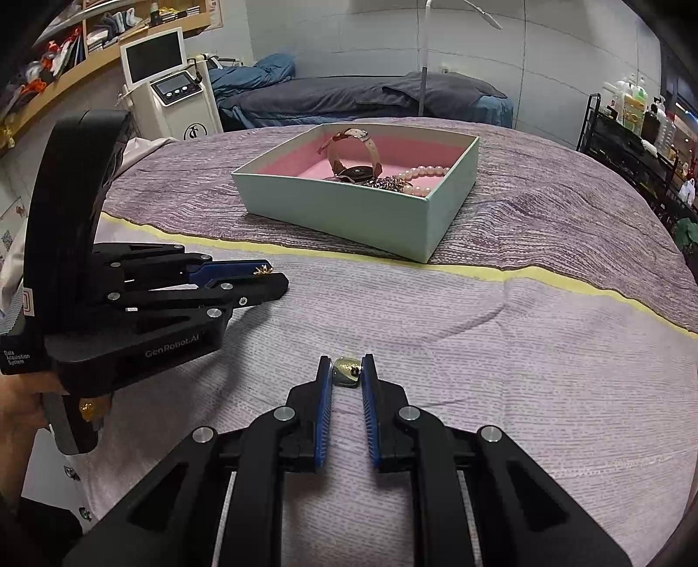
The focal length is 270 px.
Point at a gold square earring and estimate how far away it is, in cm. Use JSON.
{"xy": [347, 371], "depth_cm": 12.3}
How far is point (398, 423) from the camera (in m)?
0.07
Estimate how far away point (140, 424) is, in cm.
11.3
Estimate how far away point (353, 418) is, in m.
0.11
